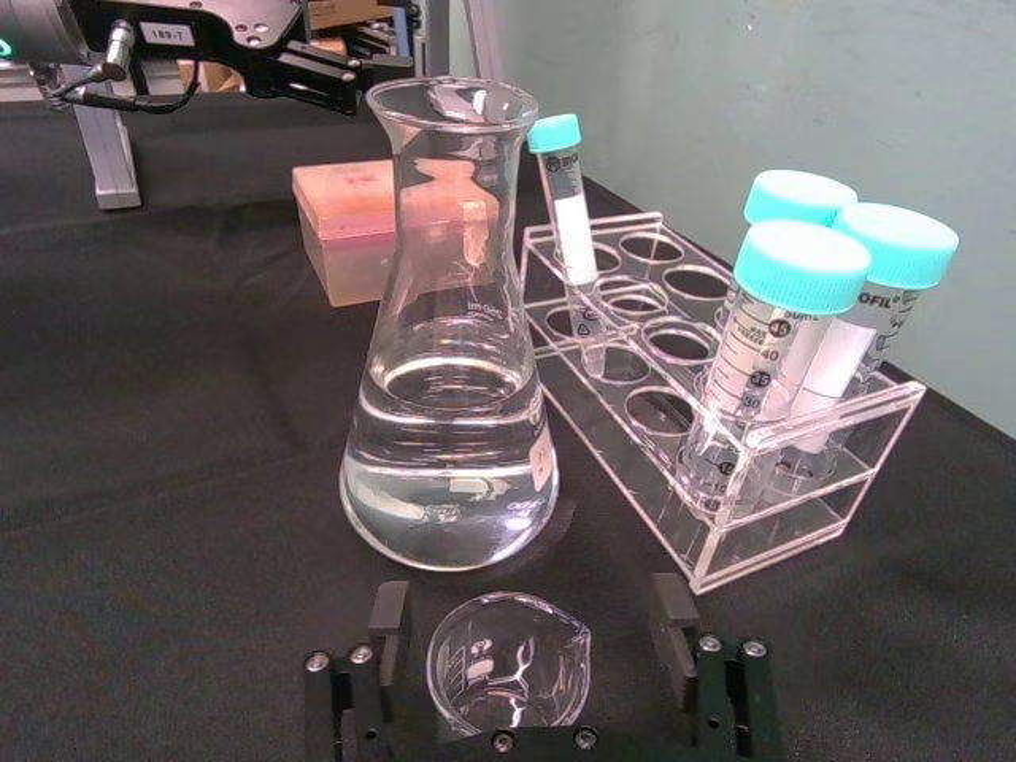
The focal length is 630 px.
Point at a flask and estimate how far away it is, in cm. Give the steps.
Position in the image: (448, 397)
Edge pixels: (450, 76), (450, 572)
Apparent size = 572 − 76 = 496 px
Real size ≈ 16.0 cm
Depth = focal length × real size / apparent size = 630 × 16.0 / 496 = 20.3 cm
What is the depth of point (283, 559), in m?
0.225
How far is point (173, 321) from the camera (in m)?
0.336
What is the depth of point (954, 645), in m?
0.217
